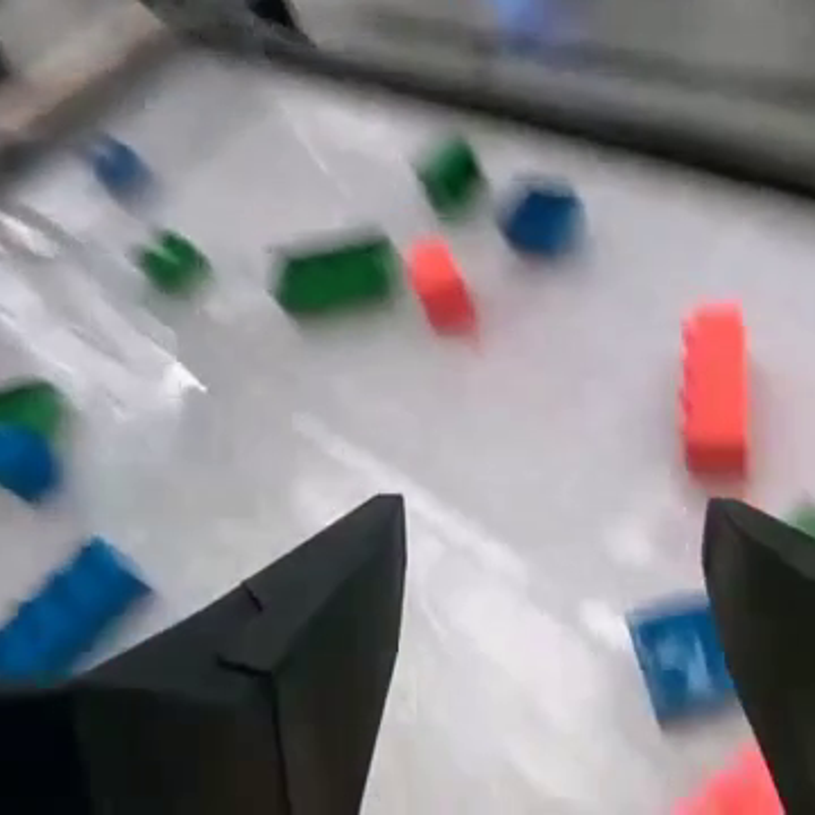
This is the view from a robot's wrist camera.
Q: From fingertips to the orange rectangular block at x=716, y=388, what's the distance, in mm?
A: The orange rectangular block at x=716, y=388 is 191 mm away.
